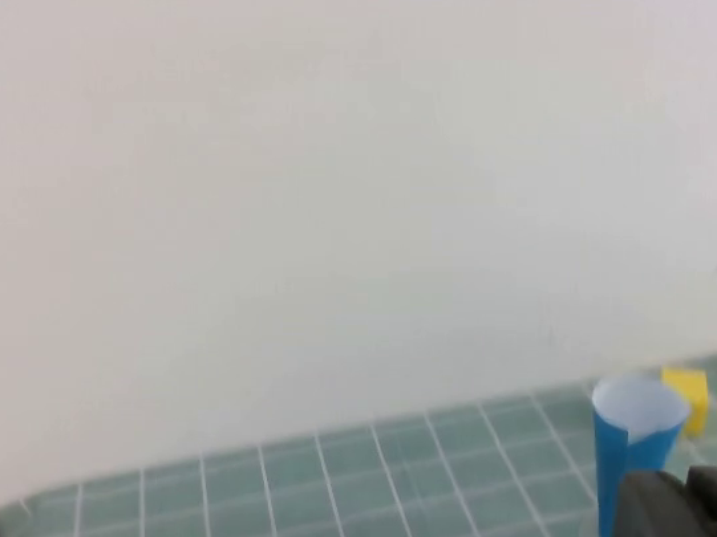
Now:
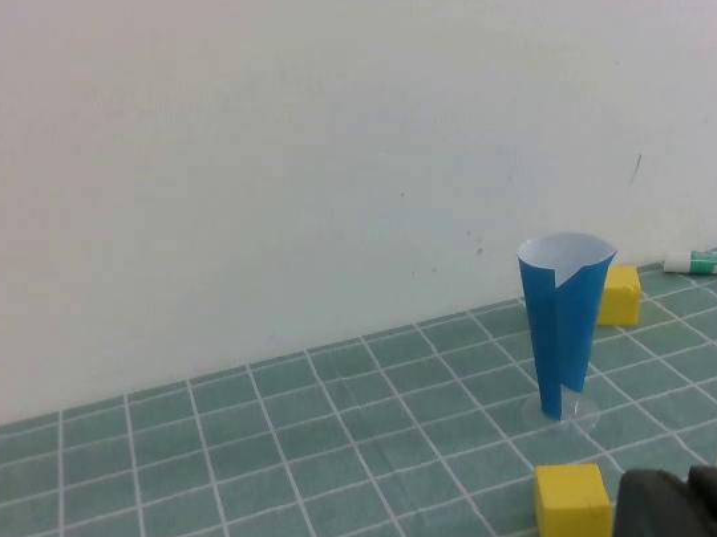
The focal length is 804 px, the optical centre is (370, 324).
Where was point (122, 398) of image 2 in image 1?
[199, 462]
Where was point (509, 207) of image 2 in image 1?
[584, 304]
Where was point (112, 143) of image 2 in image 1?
[208, 246]
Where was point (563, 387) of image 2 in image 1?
hidden
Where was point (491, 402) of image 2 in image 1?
[550, 515]
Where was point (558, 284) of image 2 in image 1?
[630, 442]
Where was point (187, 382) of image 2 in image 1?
[259, 450]
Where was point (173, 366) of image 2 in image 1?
[247, 435]
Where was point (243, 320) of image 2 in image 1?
[316, 397]
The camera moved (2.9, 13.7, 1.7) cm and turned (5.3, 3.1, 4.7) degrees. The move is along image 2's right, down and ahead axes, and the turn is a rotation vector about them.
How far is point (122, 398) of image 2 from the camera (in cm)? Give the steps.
Match in image 1: (199, 462)
Lens distortion: small
Without the rotation = (199, 462) rotated by (-5.3, -3.1, -4.7) degrees = (164, 558)
Shift in y = 558 - 398 = 160 px
Pixels from centre = 558 - 324 = 234 px
Depth = (focal length × move down - pixels from centre × move ahead) / shift = (804 × 13.7 - 234 × 1.7) / 160 = (11014.8 - 397.8) / 160 = 10617 / 160 = 66.4 cm
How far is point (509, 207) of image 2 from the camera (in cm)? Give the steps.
Match in image 1: (584, 304)
Lens distortion: small
Without the rotation = (584, 304) rotated by (-5.3, -3.1, -4.7) degrees = (539, 363)
Shift in y = 363 - 207 = 156 px
Pixels from centre = 363 - 324 = 39 px
Depth = (focal length × move down - pixels from centre × move ahead) / shift = (804 × 13.7 - 39 × 1.7) / 156 = (11014.8 - 66.3) / 156 = 10948.5 / 156 = 70.2 cm
